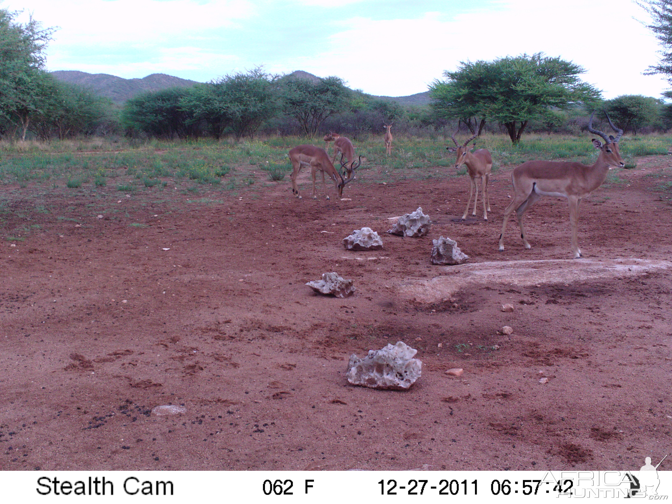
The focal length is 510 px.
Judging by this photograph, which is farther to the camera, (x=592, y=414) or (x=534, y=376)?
(x=534, y=376)

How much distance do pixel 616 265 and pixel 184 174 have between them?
12.3 meters

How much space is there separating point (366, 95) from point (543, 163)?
43.8m

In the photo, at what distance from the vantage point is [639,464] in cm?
273

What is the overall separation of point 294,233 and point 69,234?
383cm

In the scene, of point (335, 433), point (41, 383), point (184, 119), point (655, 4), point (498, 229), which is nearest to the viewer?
point (335, 433)

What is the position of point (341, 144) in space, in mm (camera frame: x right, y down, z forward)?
(177, -3618, 17266)

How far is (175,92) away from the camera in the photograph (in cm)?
3316

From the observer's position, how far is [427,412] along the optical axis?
11.1 ft

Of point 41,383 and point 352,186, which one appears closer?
point 41,383

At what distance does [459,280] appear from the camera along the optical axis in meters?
6.18

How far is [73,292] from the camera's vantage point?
229 inches

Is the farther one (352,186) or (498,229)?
(352,186)

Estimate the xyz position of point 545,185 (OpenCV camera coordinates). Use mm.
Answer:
(3204, -1018, 7828)

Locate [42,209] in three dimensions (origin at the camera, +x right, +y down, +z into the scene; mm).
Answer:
(-6006, -878, 10484)

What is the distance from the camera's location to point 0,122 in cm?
2883

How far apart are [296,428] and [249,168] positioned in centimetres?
1489

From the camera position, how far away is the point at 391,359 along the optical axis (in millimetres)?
3729

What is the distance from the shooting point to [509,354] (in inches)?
173

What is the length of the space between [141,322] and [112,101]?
131ft

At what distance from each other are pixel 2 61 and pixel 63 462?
921cm

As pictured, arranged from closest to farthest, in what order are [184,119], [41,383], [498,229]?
[41,383] < [498,229] < [184,119]

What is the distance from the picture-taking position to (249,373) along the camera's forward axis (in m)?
3.97
